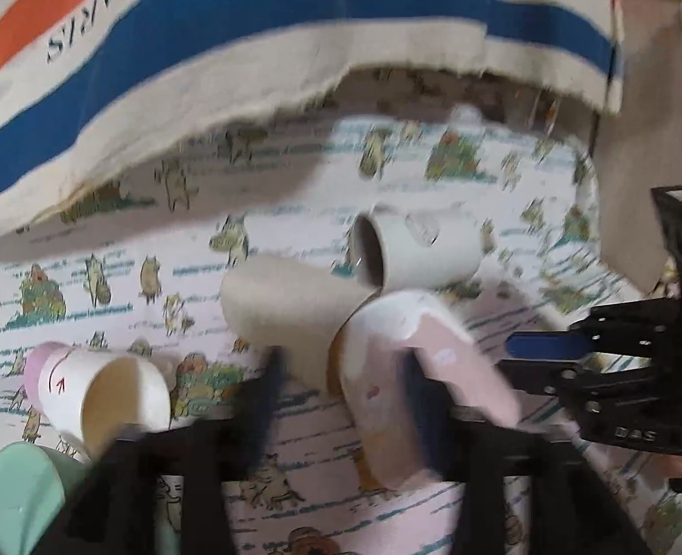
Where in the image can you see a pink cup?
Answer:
x=381, y=408
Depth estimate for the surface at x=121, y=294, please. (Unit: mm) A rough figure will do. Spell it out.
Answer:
Two hundred fifty-four millimetres.
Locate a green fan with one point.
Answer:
Not visible.
